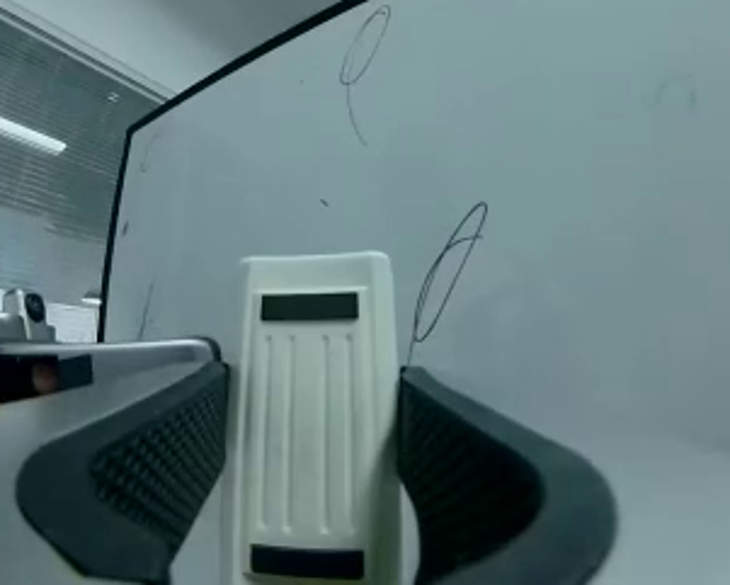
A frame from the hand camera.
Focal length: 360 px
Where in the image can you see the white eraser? [314, 452]
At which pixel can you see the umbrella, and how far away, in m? I can't see the umbrella here.
